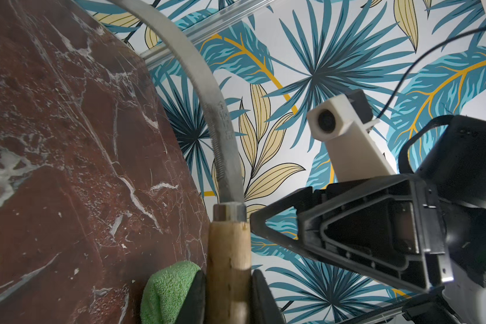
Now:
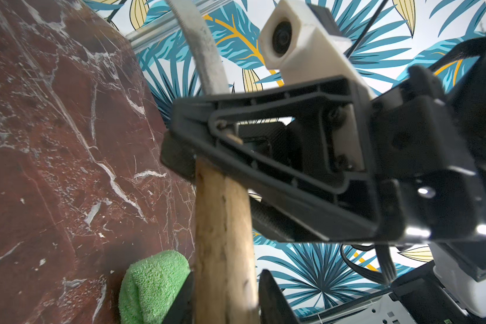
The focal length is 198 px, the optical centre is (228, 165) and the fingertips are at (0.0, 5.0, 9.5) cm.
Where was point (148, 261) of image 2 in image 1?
[168, 272]
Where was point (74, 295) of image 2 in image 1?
[102, 303]
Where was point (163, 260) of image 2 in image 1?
[180, 271]
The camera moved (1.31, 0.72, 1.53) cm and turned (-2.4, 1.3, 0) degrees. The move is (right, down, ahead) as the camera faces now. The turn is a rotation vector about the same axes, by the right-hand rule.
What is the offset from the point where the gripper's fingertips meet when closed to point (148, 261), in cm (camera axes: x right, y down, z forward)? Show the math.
Same point in image 1: (168, 272)
Lens distortion: small
With the camera's turn undone = (168, 272) rotated by (2.4, -1.3, 0) degrees = (164, 262)
Disparity in x = 164 - 148 = 16 px
Pixels from centre = 164 - 228 = -64 px
Depth = (focal length * move right - pixels from centre * move ahead) / disparity = (198 * 1.31 - (-64) * 1.53) / 16 = (259.38 - (-97.92)) / 16 = 357.3 / 16 = 22.3 cm
Right of the camera: about -9.1 cm
Down from the camera: about 10.2 cm
From the fingertips = (right, down, depth) - fingertips = (-9.1, 10.2, 22.3) - (0.0, 5.0, 9.5) = (-9.1, 5.2, 12.8) cm
Between the fingers? no
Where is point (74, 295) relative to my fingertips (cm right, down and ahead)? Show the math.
Same point in image 1: (102, 303)
Lens distortion: small
With the camera's turn undone = (102, 303) rotated by (2.4, -1.3, 0) degrees = (99, 293)
Disparity in x = 99 - 74 = 25 px
Pixels from centre = 99 - 228 = -129 px
Depth = (focal length * move right - pixels from centre * move ahead) / disparity = (198 * 1.31 - (-129) * 1.53) / 25 = (259.38 - (-197.37)) / 25 = 456.75 / 25 = 18.3 cm
Right of the camera: about -14.3 cm
Down from the camera: about 11.3 cm
From the fingertips = (right, down, depth) - fingertips = (-14.3, 11.3, 18.3) - (0.0, 5.0, 9.5) = (-14.3, 6.3, 8.8) cm
Between the fingers? no
